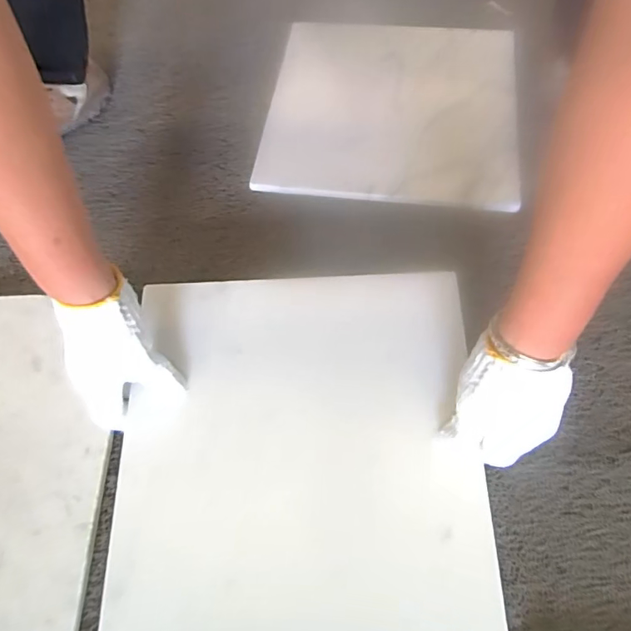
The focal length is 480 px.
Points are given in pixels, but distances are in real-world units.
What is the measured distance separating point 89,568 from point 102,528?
0.030m

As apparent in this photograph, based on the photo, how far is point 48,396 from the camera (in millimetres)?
460

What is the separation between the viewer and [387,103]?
0.611 m

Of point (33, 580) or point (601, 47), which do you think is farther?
point (33, 580)

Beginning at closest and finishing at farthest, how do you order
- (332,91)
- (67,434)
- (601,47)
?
(601,47)
(67,434)
(332,91)

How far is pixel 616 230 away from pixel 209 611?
0.372 m

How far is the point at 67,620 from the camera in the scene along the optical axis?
36.4 cm

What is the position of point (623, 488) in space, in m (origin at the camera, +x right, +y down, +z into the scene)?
(0.250, 0.140, 0.387)

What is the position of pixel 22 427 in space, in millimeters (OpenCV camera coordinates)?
(-268, 102, 446)

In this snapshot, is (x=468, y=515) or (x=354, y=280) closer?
(x=468, y=515)

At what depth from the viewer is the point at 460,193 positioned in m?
0.522

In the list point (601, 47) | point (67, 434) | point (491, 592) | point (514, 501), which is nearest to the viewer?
point (601, 47)

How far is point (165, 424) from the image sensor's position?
424 mm

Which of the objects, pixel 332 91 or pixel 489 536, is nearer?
pixel 489 536

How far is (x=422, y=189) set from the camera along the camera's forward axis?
52.1cm

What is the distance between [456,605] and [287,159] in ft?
1.583

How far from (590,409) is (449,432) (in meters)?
0.135

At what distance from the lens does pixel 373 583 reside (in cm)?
36.5

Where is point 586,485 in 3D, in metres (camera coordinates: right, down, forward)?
(0.222, 0.139, 0.391)

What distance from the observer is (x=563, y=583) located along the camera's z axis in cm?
36.1

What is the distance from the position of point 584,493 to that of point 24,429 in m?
0.490

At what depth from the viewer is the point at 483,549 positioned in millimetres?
364

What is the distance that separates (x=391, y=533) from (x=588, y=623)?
0.153 m
